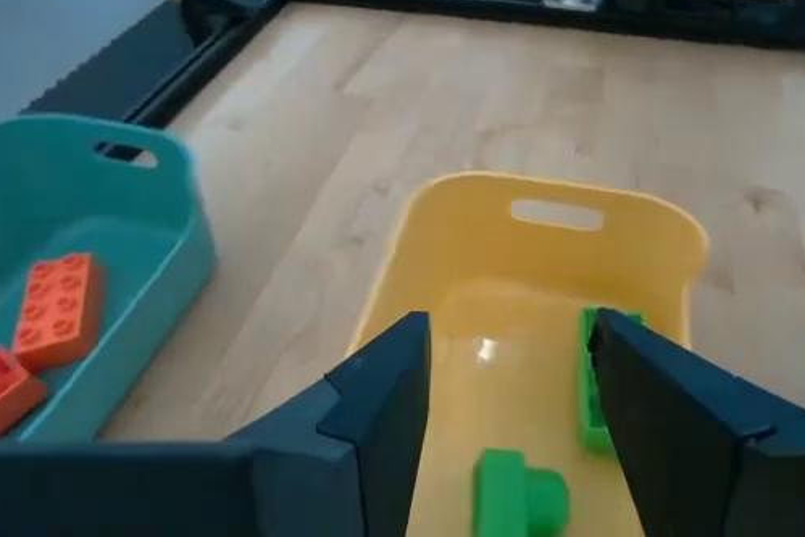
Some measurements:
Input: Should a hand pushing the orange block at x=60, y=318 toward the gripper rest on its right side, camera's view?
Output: no
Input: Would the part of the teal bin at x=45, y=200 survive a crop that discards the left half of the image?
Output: no
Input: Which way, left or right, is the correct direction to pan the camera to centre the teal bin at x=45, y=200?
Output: left
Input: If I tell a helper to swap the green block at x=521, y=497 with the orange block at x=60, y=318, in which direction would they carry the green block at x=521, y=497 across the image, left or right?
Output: left
